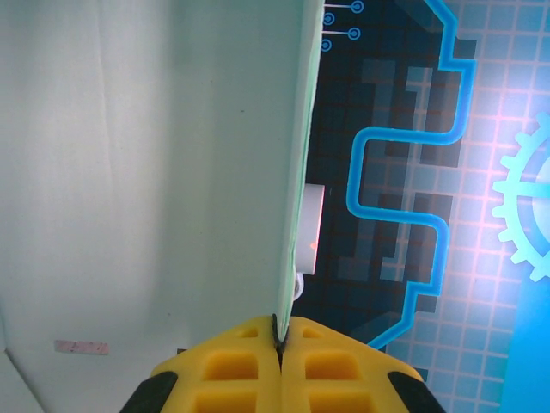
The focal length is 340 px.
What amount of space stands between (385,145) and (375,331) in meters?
0.279

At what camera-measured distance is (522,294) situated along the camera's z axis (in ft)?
1.569

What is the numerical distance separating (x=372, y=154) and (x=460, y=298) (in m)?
0.247

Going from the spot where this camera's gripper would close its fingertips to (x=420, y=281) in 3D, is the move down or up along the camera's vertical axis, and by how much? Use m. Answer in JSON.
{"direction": "down", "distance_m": 0.072}

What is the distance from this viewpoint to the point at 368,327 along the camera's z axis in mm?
512

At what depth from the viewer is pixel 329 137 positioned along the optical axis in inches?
19.54

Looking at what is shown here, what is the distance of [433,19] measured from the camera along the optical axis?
464mm

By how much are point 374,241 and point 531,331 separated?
25.8 centimetres

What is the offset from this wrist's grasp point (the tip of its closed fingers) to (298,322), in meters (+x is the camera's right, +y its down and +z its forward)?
(0.004, -0.006, -0.008)

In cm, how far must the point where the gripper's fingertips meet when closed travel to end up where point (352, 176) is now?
42.7

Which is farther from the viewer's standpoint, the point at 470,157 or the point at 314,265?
the point at 470,157

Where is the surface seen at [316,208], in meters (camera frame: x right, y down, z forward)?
(0.033, -0.001, 0.277)

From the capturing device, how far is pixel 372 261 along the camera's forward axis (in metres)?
0.503

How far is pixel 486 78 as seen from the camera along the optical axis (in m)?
0.462

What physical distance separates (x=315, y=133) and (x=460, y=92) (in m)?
0.208

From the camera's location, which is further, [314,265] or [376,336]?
[376,336]

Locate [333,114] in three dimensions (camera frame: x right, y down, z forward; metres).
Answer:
(0.083, -0.139, 0.493)

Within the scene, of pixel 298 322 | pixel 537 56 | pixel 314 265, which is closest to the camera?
pixel 298 322

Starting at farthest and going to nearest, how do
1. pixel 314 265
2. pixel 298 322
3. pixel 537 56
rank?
pixel 537 56, pixel 314 265, pixel 298 322

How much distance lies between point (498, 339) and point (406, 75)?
40.6 centimetres

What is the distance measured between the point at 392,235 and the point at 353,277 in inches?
3.36

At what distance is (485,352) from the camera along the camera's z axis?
49.0 centimetres

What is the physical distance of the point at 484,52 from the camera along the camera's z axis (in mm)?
459

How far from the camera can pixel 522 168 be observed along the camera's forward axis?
46.6 centimetres

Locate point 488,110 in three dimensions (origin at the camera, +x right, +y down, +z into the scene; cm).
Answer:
(29.6, -13.9, 46.5)
